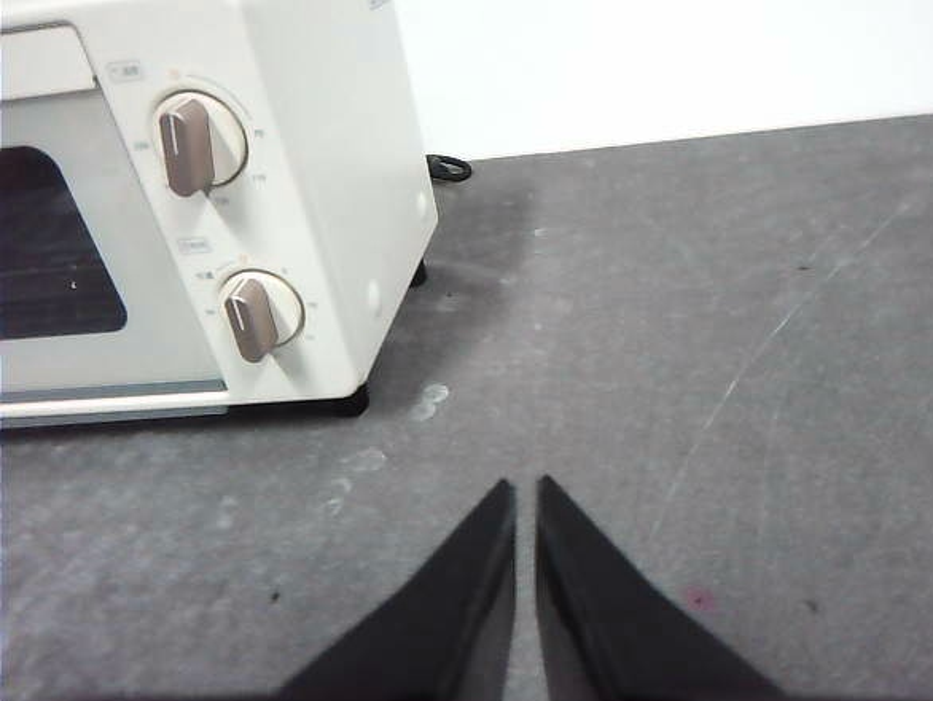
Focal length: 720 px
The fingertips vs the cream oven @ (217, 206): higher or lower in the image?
lower
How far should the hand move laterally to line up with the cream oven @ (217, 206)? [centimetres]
left by 12.3
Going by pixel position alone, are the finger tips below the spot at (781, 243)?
yes
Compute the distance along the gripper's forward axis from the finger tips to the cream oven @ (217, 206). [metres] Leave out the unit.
0.183
